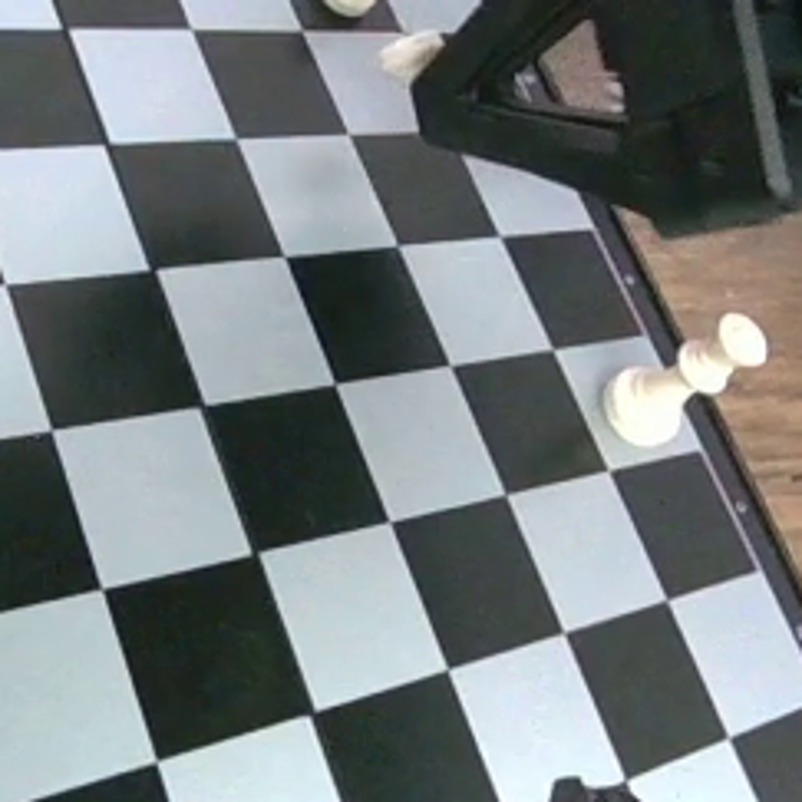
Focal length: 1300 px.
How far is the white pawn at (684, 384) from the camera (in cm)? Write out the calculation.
Real size ≈ 3.9 cm
Edges: (611, 424), (765, 342)
Size in the image = √((765 - 611)² + (424 - 342)²) = 174 px
Distance from the camera = focal length × real size / size in the image = 1300 × 3.9 / 174 = 29.1 cm
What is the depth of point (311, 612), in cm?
24.8
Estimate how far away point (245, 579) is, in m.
0.245
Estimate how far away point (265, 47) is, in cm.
31.3
